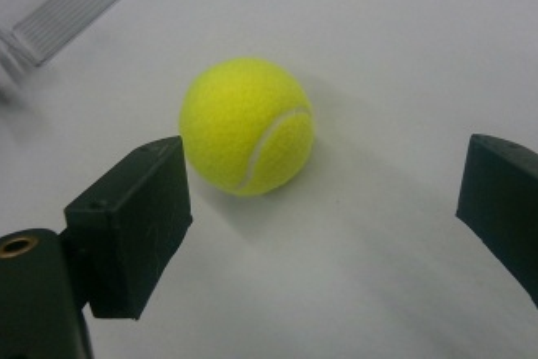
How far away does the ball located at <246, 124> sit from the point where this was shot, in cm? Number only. 14.6
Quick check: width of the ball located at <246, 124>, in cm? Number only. 6.1
